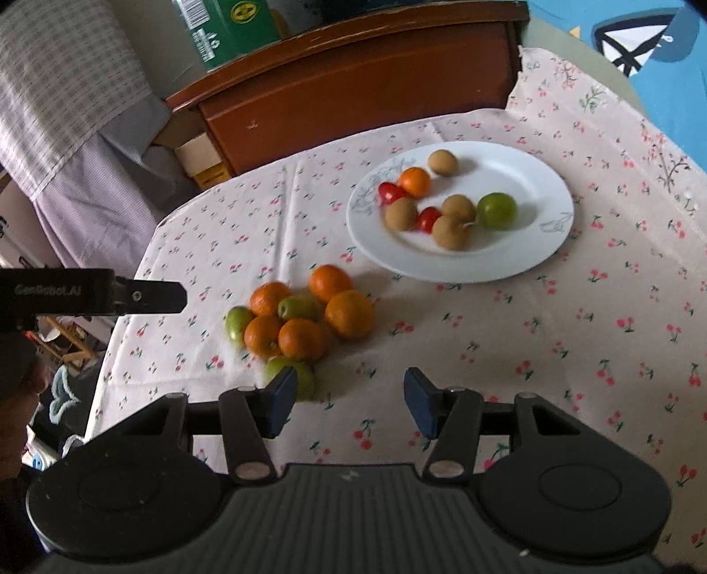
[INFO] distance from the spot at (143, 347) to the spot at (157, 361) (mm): 36
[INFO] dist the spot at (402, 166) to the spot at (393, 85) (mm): 143
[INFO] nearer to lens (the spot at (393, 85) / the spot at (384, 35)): spot at (384, 35)
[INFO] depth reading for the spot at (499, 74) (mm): 339
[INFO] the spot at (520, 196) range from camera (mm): 261
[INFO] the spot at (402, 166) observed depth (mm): 328
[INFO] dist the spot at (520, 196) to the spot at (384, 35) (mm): 258
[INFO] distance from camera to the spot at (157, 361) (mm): 274
